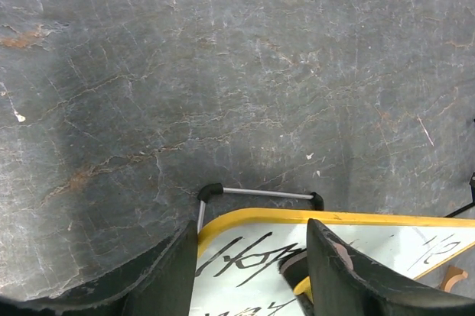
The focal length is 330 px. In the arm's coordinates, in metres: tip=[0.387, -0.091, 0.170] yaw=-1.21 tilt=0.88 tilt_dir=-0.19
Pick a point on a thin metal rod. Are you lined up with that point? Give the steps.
Thin metal rod: at (242, 191)
Where the gripper would land, going straight down: (250, 225)
Offset right in the image ≈ 0.086 m (measured in the arm's xy plane; from this camera angle, the point appears left of the landing spot)
Offset up in the image ≈ -0.018 m (measured in the arm's xy plane; from this camera angle, the point appears above the landing spot)
Image right, in the arm's axes = (cos(yaw), sin(yaw)) = (cos(-1.21), sin(-1.21)) = (0.353, -0.936)
Image up, in the arm's axes = (-sin(yaw), cos(yaw)) = (0.936, 0.353)
Move = offset right * image right + offset up * image up = 0.086 * (0.353, -0.936) + (-0.018) * (0.936, 0.353) = (0.014, -0.087) m
Goal = tip + move = (0.387, -0.091) + (0.014, -0.087) = (0.401, -0.178) m
Length of the move = sqrt(0.014^2 + (-0.087)^2) = 0.088 m
Lined up (within 0.02 m)? 0.088 >= 0.02, so no
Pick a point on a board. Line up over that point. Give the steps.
Board: at (244, 307)
Where the gripper would land, going straight down: (250, 225)
Offset right in the image ≈ 0.039 m
Offset up in the image ≈ -0.087 m
Image right, in the arm's axes = (cos(yaw), sin(yaw)) = (cos(-1.21), sin(-1.21)) = (0.353, -0.936)
Image up, in the arm's axes = (-sin(yaw), cos(yaw)) = (0.936, 0.353)
Move = offset right * image right + offset up * image up = 0.039 * (0.353, -0.936) + (-0.087) * (0.936, 0.353) = (-0.068, -0.067) m
Goal = tip + move = (0.387, -0.091) + (-0.068, -0.067) = (0.319, -0.158) m
Length of the move = sqrt((-0.068)^2 + (-0.067)^2) = 0.095 m
Lined up before moving (within 0.02 m)? 0.095 >= 0.02, so no
